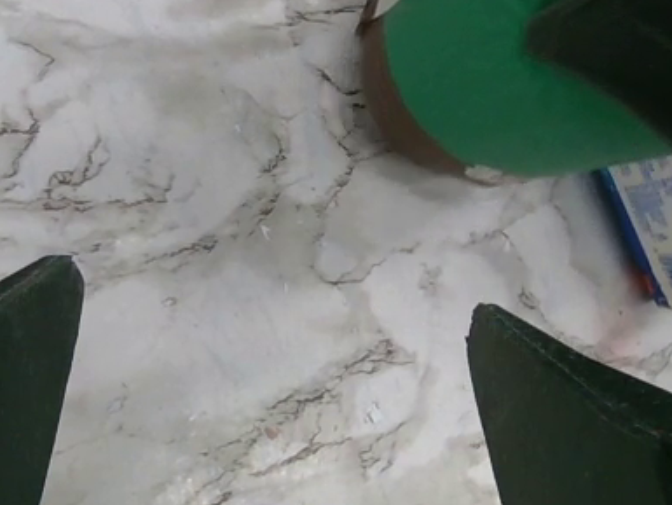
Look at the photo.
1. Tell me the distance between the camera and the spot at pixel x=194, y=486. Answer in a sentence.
The distance between the lens and the spot at pixel x=194, y=486 is 264 mm.
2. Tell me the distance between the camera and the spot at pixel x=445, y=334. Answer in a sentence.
The distance between the lens and the spot at pixel x=445, y=334 is 331 mm.
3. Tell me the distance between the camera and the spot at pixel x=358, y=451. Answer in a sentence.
The distance between the lens and the spot at pixel x=358, y=451 is 300 mm.
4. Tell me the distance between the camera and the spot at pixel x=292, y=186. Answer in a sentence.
The distance between the lens and the spot at pixel x=292, y=186 is 302 mm.
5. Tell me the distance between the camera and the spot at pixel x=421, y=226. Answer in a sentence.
The distance between the lens and the spot at pixel x=421, y=226 is 333 mm.
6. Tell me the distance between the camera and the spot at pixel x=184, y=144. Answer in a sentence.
The distance between the lens and the spot at pixel x=184, y=144 is 280 mm.
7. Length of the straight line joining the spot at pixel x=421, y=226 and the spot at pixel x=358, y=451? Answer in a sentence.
A straight line from the spot at pixel x=421, y=226 to the spot at pixel x=358, y=451 would be 109 mm long.
